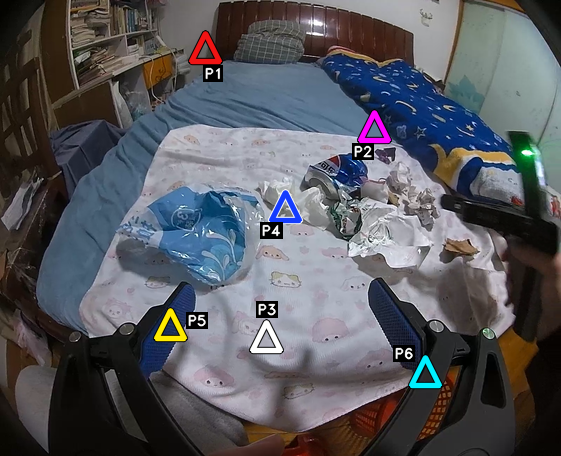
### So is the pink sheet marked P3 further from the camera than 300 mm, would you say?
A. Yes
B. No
B.

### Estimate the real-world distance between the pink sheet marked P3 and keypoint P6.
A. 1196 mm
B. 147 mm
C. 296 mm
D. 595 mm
B.

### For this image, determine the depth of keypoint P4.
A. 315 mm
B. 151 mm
A.

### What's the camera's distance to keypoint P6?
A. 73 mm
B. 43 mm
B.

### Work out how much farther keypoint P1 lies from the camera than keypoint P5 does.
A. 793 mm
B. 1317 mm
B.

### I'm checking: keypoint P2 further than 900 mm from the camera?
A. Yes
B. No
B.

